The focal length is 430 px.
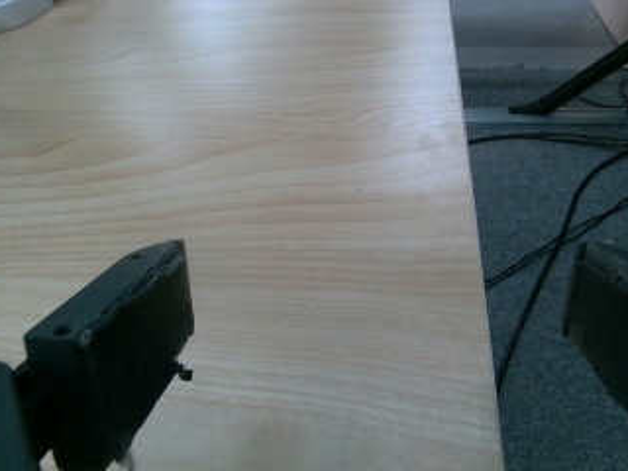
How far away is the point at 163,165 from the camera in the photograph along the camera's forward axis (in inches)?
7.89

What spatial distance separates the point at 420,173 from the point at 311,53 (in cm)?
12.9

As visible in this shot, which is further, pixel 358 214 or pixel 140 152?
pixel 140 152

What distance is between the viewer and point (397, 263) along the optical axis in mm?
145

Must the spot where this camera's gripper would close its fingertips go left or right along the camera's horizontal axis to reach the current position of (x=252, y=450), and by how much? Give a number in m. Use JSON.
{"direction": "left", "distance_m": 0.032}

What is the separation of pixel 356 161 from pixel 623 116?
1.307 meters

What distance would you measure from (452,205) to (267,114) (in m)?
0.108

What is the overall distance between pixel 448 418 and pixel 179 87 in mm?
225

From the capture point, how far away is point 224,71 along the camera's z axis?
0.257 meters

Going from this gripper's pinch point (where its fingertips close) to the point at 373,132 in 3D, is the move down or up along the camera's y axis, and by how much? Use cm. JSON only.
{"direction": "up", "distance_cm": 5.5}

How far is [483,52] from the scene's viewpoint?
1.479m

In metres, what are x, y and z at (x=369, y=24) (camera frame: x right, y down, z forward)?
(0.037, -0.140, 0.280)

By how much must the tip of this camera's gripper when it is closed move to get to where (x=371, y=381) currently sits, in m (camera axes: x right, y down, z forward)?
(0.000, 0.035, 0.007)

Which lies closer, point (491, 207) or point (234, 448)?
point (234, 448)

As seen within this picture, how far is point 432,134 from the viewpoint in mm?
192

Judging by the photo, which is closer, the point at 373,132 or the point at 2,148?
the point at 373,132

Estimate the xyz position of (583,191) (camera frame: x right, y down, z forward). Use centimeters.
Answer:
(64.6, -10.6, 97.5)

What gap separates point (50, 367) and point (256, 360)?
2.80 inches

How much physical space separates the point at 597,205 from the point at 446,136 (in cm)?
96.1

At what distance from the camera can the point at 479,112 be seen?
123.4cm

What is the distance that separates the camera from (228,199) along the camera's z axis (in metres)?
0.179

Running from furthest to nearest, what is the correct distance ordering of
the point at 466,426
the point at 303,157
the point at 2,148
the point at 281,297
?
the point at 2,148, the point at 303,157, the point at 281,297, the point at 466,426

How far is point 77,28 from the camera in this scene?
0.334 metres

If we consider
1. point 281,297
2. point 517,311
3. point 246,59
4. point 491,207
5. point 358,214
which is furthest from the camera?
point 491,207

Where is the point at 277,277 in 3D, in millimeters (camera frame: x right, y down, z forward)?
(-12, 14, 148)

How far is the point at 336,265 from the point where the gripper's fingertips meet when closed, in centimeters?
3.8

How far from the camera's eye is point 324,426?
11.2cm
